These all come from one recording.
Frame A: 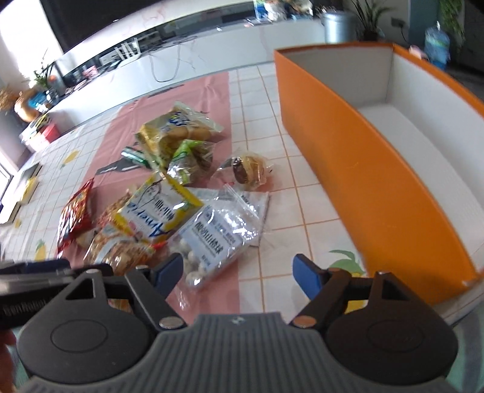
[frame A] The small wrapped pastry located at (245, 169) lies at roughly two hundred forty-four millimetres from the camera.
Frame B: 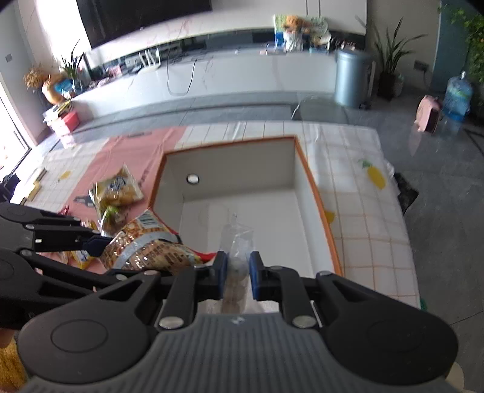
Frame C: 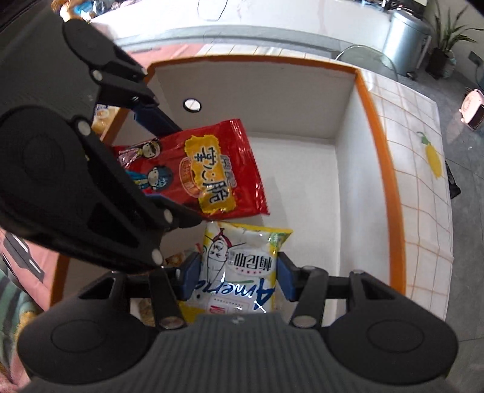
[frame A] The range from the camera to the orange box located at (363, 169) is one hundred forty-seven millimetres.
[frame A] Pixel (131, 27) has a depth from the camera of one thousand two hundred sixty-four millimetres.
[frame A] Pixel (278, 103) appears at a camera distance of three hundred fifty-nine millimetres.
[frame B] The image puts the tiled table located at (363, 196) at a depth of three hundred ninety-three millimetres.
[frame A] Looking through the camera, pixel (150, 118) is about four hundred twenty-five millimetres away.
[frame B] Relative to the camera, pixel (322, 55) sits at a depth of one thousand three hundred four millimetres.
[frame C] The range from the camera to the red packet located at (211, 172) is one hundred fifty-seven millimetres.
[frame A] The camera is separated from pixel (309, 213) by two hundred thirty-one millimetres.
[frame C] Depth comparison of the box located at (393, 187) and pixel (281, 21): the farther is pixel (281, 21).
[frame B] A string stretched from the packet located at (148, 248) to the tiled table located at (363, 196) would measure three hundred eighty-nine millimetres.
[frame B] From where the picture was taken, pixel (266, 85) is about one thousand five hundred sixty-seven millimetres away.
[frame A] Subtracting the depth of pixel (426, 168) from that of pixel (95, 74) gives one thousand two hundred sixty-six millimetres.
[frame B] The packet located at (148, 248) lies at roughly one hundred seventy-two millimetres from the camera.
